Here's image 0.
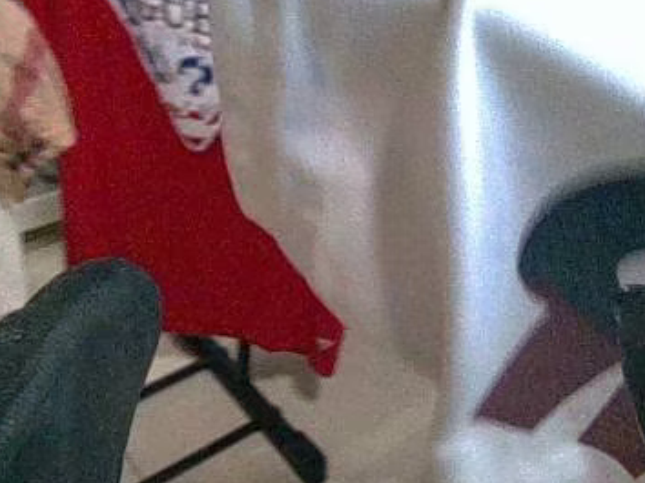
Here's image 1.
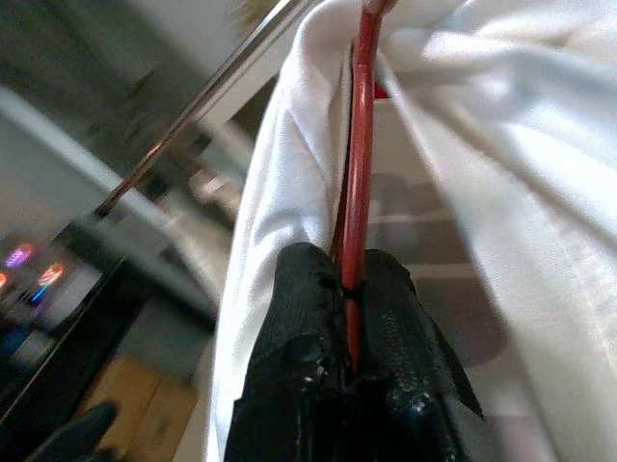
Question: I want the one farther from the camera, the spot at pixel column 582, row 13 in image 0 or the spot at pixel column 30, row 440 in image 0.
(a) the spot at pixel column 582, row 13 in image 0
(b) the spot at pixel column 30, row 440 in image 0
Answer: a

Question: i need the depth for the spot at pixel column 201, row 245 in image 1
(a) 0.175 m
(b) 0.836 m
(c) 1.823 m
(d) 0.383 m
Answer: b

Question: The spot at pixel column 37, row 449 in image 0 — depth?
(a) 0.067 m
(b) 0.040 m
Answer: a

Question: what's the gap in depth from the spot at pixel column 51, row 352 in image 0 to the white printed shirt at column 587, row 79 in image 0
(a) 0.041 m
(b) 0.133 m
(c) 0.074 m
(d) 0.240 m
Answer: a

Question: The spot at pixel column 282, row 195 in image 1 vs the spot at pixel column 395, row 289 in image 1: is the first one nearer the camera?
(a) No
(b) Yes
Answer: a

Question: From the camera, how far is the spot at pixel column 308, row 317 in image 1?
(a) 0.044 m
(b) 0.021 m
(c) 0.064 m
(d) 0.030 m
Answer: c

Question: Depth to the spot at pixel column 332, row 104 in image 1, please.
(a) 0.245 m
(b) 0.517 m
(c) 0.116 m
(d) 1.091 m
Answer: c

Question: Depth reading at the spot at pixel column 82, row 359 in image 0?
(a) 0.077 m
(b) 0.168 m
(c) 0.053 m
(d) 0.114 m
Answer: a

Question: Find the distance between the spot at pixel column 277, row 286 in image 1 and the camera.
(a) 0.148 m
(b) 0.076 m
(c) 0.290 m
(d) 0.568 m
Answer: b

